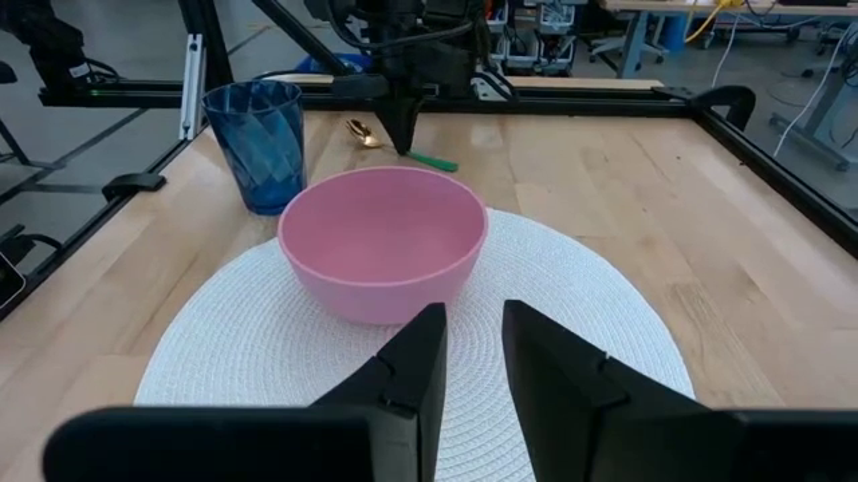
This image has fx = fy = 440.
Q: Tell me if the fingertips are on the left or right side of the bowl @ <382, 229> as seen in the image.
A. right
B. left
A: A. right
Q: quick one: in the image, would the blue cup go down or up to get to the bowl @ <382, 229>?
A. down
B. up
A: A. down
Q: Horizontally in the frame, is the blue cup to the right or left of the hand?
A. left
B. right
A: A. left
